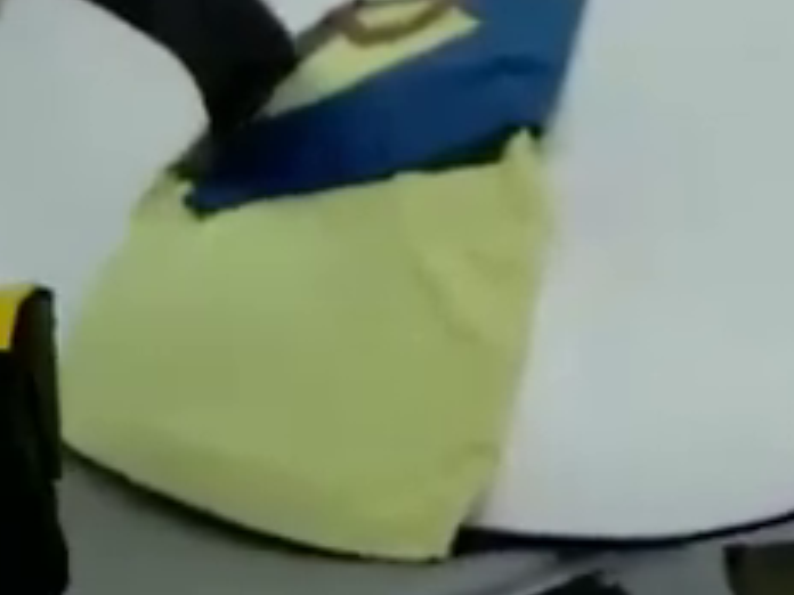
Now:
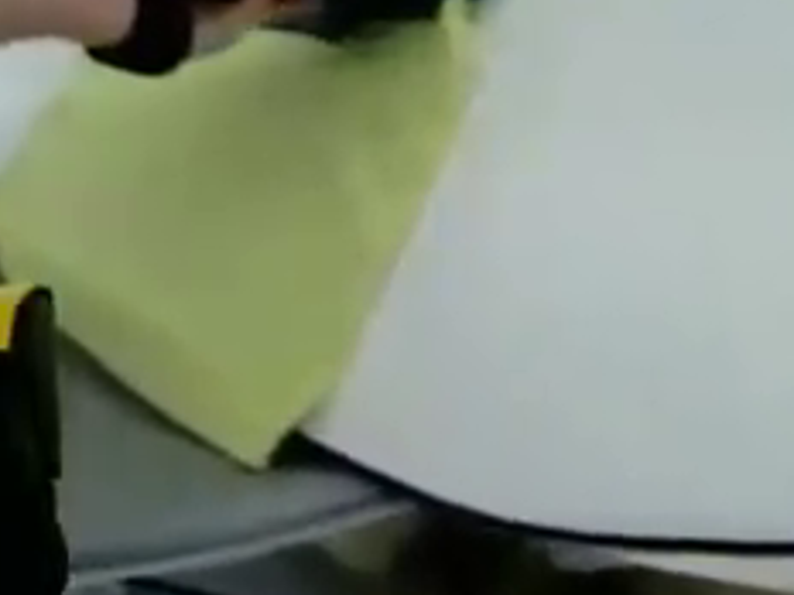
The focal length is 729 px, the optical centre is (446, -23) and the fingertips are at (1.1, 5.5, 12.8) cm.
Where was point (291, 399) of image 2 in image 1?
[448, 501]
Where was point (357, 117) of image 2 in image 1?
[445, 253]
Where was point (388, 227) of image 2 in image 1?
[504, 336]
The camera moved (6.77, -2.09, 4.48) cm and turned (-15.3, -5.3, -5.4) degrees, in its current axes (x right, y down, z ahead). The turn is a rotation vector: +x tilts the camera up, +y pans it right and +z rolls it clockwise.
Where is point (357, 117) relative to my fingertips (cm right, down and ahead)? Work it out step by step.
Same point in image 1: (445, 253)
Lens distortion: small
Corrected for the turn = (445, 253) rotated by (15.3, 5.3, 5.4) degrees = (495, 49)
Parallax in x = 495 - 357 = 138 px
Pixels from centre = 495 - 446 = 49 px
Depth = (focal length × move right - pixels from centre × move ahead) / parallax = (729 × 6.77 - 49 × 4.48) / 138 = (4935.33 - 219.52) / 138 = 4715.81 / 138 = 34.2 cm
Right of the camera = (x - centre x) × depth / focal length = (357 - 446) × 34.2 / 729 = -4.2 cm
Down from the camera = (y - centre y) × depth / focal length = (117 - (-23)) × 34.2 / 729 = 6.6 cm
Offset = (right, down, depth) - fingertips = (-4.2, 6.6, 34.2) - (1.1, 5.5, 12.8) = (-5.3, 1.1, 21.4) cm
Would closing now pinch that exact spot? no
